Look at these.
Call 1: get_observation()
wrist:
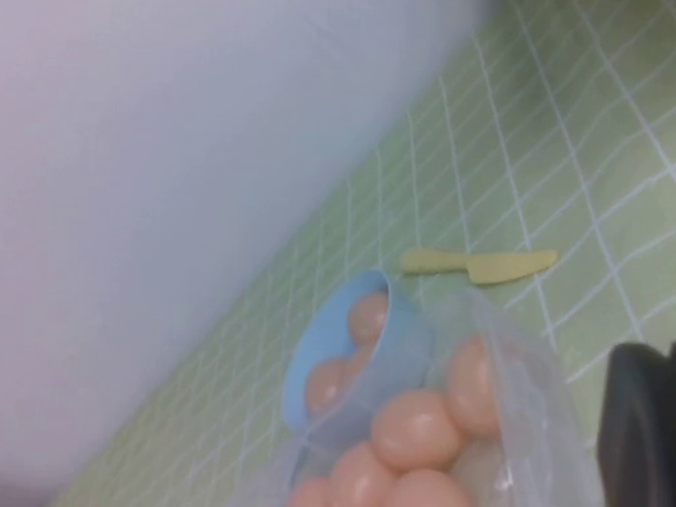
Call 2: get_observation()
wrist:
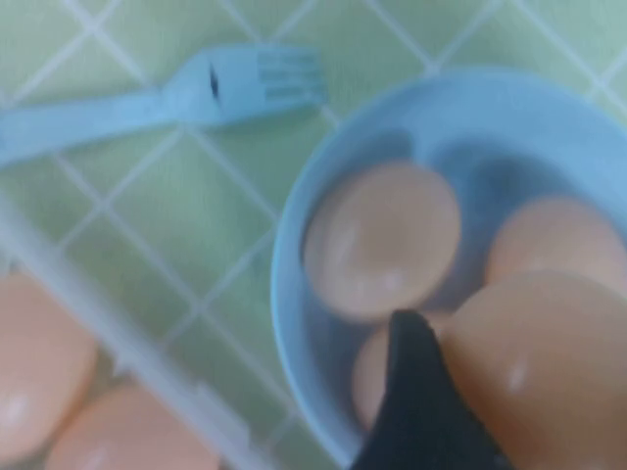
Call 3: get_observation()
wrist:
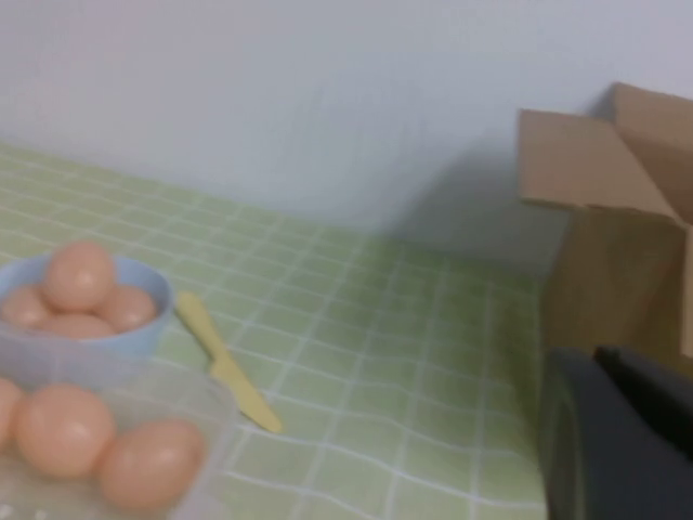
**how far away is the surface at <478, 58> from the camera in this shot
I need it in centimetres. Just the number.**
64.6

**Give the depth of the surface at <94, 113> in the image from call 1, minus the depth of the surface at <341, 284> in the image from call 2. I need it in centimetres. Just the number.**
63.3

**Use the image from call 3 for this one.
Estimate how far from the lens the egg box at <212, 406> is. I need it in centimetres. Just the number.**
34.1

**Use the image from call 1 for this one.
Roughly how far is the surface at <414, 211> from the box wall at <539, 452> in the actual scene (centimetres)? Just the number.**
35.8

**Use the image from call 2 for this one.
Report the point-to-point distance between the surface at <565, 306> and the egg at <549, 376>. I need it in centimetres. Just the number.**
1.6

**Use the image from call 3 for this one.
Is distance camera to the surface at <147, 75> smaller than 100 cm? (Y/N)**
Y

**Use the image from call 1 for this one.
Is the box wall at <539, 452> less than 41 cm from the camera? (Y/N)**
Y

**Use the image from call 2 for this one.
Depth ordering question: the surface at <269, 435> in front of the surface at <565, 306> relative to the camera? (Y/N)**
N

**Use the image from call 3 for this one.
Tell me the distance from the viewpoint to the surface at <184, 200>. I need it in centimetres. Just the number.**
74.2

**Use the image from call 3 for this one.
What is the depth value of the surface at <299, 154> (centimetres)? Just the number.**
73.1

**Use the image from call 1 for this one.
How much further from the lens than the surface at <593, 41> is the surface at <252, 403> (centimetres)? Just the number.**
21.0

